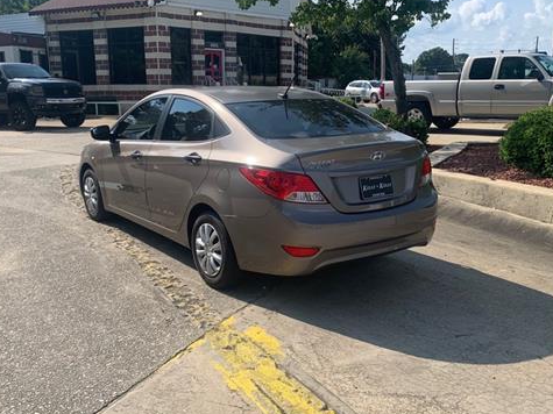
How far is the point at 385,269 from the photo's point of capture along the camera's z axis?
5.81 m

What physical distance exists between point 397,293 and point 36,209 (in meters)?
5.31

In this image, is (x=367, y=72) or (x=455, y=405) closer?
(x=455, y=405)

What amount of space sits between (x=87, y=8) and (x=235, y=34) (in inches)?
253

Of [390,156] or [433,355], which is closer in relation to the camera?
[433,355]

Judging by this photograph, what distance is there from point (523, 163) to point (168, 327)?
5714mm

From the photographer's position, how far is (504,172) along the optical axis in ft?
27.2

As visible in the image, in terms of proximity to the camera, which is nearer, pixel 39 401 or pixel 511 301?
pixel 39 401

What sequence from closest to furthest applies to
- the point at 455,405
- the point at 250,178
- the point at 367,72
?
the point at 455,405 < the point at 250,178 < the point at 367,72

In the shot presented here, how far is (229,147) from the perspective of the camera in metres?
5.04

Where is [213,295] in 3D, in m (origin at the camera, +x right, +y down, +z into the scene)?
(-0.53, 0.75, 5.18)

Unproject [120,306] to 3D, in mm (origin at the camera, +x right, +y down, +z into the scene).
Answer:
(-1278, 815, 4974)

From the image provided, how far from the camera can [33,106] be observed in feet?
62.7

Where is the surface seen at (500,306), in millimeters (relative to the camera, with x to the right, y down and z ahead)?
(1759, 786, 4930)

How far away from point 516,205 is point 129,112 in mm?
4533

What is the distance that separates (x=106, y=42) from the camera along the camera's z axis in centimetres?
2564

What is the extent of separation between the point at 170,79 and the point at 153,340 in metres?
22.1

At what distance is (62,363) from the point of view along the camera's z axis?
4.01 metres

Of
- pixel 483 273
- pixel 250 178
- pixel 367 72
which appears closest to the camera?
pixel 250 178

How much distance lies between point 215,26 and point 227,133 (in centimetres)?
2278

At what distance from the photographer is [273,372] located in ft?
12.7

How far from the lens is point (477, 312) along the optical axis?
480 centimetres

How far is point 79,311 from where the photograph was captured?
4.88m
